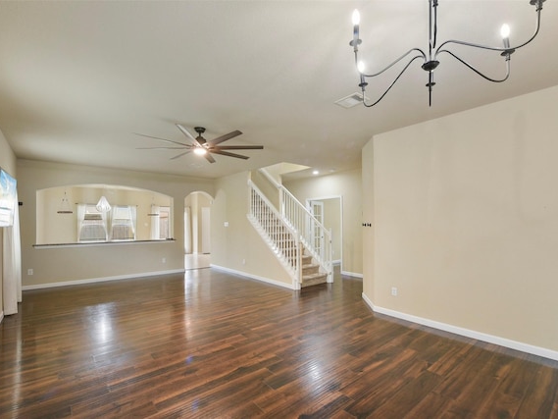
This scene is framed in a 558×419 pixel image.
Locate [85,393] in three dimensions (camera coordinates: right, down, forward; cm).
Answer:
(-161, 154, 226)

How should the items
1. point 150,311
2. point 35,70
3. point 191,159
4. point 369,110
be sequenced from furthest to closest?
point 191,159
point 150,311
point 369,110
point 35,70

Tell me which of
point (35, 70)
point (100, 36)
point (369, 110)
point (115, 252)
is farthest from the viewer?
point (115, 252)

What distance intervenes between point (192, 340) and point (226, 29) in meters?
3.22

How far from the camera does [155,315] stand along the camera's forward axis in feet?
13.6

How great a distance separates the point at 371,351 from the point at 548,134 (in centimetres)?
293

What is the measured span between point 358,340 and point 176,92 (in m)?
3.42

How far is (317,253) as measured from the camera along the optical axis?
6877 millimetres

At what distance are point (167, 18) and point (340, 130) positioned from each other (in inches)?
108

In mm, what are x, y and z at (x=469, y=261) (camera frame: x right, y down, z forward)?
(2315, 632, 3350)

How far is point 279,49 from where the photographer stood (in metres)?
2.09

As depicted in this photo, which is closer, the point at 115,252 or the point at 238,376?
the point at 238,376

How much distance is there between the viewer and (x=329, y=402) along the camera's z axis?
2.15m

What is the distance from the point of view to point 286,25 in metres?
1.83

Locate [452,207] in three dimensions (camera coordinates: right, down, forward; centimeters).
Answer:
(220, -3, 350)

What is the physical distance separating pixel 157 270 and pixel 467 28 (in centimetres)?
766

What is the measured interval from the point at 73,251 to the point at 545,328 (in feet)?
26.7

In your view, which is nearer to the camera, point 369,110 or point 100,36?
point 100,36

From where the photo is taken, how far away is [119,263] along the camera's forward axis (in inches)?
265

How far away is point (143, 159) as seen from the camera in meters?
5.64

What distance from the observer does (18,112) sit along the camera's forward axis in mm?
3213

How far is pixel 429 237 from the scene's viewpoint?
12.1ft

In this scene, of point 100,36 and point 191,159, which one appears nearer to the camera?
point 100,36
